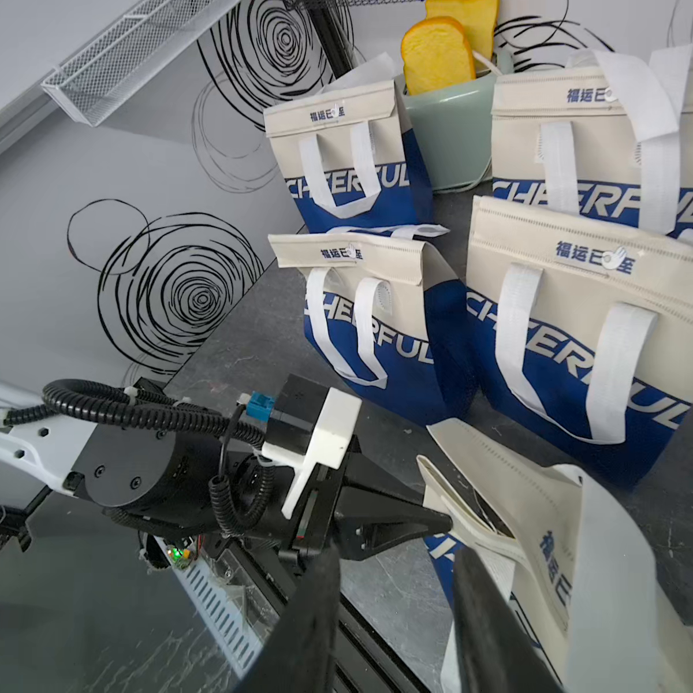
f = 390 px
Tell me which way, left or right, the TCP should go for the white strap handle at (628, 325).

right

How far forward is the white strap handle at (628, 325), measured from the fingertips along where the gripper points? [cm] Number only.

16.2

